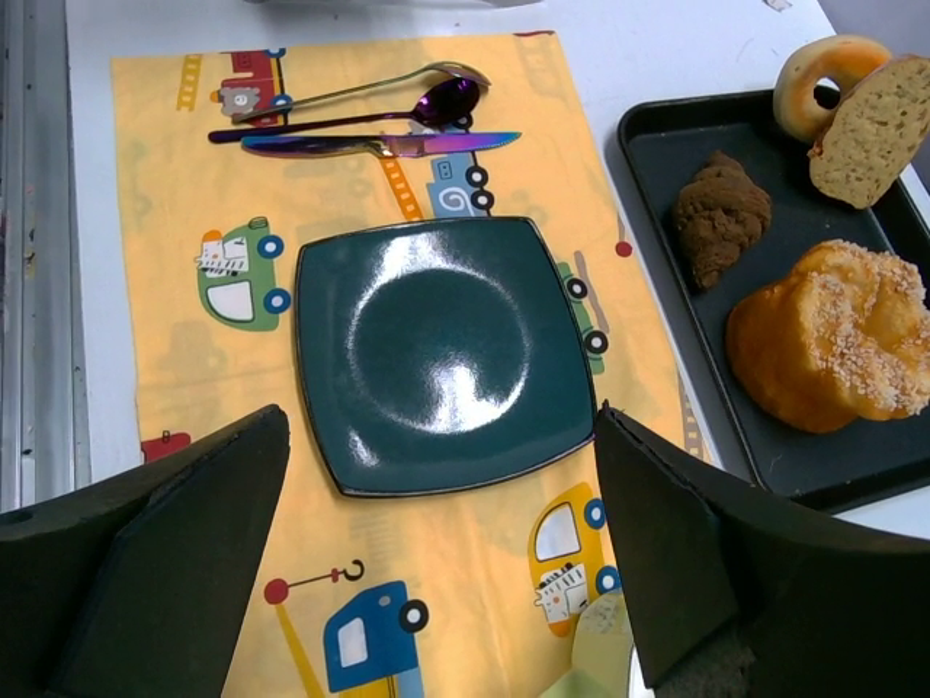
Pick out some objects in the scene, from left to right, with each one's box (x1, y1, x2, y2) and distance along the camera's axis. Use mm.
- yellow cartoon placemat: [112, 32, 702, 698]; 346 mm
- purple metal spoon: [208, 77, 480, 144]; 448 mm
- gold metal spoon: [232, 61, 491, 124]; 455 mm
- rainbow metal knife: [241, 132, 522, 159]; 447 mm
- dark green square plate: [295, 217, 596, 497]; 375 mm
- black baking tray: [618, 90, 930, 512]; 487 mm
- bagel: [725, 240, 930, 433]; 350 mm
- bagel: [773, 35, 892, 144]; 450 mm
- sliced bread piece: [809, 55, 930, 209]; 450 mm

